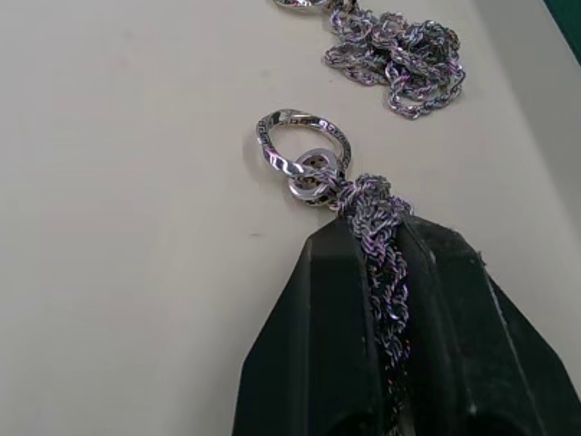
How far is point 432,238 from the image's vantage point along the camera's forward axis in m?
0.082

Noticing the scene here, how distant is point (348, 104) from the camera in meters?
0.125

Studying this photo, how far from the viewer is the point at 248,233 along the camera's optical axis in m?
0.105

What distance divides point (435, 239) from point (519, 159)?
0.049 metres

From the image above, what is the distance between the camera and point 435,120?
12.4cm

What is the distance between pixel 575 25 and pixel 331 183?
0.277ft

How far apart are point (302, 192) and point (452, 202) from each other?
30 millimetres

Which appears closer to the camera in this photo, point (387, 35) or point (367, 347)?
point (367, 347)

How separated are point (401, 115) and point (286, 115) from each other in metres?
0.026

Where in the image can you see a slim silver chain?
(355, 202)

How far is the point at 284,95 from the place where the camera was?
12.5 cm

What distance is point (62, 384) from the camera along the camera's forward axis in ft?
0.292

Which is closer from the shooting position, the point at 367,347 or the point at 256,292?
the point at 367,347

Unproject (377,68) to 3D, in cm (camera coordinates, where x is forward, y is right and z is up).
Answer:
(12.7, 2.0, 3.4)

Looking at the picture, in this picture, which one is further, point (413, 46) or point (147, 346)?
point (413, 46)

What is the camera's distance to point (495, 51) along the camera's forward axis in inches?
5.43

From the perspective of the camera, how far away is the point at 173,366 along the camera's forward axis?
0.091 metres

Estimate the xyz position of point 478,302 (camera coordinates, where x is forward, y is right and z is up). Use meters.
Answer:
(0.069, 0.023, -0.010)
